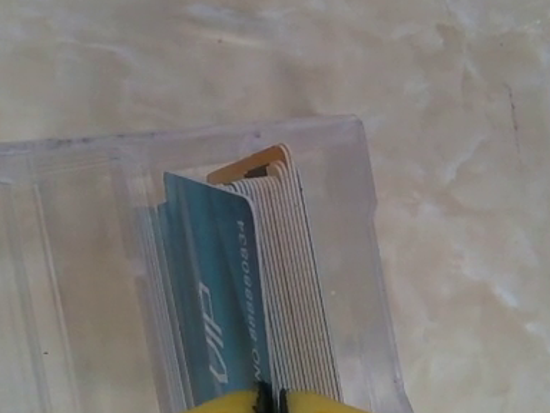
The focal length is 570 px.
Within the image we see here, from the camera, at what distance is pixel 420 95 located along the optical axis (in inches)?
8.39

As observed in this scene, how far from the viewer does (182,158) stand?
17.0 cm

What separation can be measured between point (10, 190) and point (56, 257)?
0.071ft

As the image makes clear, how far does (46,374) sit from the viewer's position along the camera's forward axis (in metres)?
0.149

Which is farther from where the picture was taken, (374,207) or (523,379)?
(523,379)

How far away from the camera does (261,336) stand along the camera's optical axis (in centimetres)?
9.5

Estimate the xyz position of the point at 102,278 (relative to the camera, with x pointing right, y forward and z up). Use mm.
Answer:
(-48, 157, -20)

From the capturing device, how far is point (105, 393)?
0.155 m

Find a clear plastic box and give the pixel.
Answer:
(27, 287)

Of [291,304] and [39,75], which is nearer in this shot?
[291,304]

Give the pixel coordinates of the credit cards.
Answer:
(244, 287)

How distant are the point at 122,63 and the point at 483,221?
0.147 m

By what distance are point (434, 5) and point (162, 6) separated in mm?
110

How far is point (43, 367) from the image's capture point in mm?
149

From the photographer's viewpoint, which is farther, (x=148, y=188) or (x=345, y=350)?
(x=345, y=350)

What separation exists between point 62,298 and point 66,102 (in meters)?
0.054

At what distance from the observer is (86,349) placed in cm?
15.4

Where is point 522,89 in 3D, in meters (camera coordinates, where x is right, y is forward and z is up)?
(0.105, 0.238, 0.049)

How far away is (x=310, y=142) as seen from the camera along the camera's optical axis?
0.190 meters
